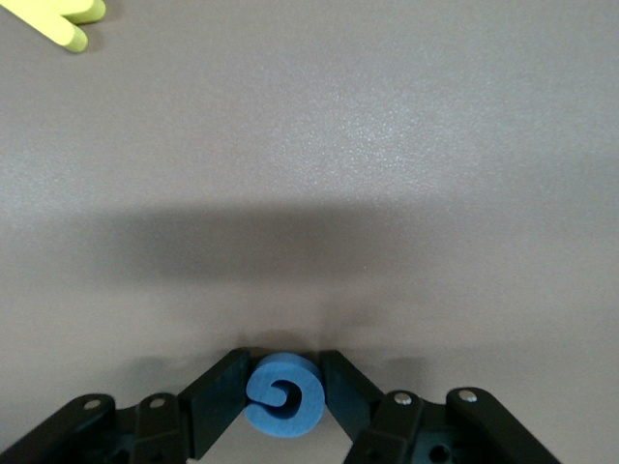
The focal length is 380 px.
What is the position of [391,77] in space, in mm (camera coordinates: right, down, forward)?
(29, -57, 136)

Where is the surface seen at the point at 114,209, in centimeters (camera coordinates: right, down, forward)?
(-7.6, -0.9, 14.4)

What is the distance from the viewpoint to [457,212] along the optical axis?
0.140m

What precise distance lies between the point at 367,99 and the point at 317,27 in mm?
31

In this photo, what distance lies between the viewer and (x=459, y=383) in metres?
0.147

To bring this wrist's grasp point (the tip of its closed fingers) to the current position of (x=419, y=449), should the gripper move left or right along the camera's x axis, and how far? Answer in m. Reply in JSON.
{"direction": "right", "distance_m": 0.040}

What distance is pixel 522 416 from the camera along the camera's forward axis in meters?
0.147

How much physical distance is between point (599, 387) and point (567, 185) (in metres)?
0.080

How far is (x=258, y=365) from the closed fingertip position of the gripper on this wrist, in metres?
0.025

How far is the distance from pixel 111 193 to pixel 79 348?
65mm

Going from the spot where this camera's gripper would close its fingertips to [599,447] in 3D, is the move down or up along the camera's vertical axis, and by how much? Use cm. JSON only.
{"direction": "down", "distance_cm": 2.5}

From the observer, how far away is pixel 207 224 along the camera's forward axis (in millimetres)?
144

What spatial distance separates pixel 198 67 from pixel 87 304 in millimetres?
103

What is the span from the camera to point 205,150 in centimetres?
14.1

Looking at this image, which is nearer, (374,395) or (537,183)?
(374,395)

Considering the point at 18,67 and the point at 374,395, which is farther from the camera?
the point at 18,67

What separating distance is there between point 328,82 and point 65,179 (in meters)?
0.108

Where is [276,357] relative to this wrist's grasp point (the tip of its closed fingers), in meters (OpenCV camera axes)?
(-0.003, -0.012, -0.019)

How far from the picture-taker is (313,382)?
0.140m

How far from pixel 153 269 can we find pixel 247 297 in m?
0.039

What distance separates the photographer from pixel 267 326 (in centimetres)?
14.7

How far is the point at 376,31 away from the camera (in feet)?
0.441

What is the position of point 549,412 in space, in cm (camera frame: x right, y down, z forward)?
(9.4, 7.1, 14.7)

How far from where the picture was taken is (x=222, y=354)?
149mm
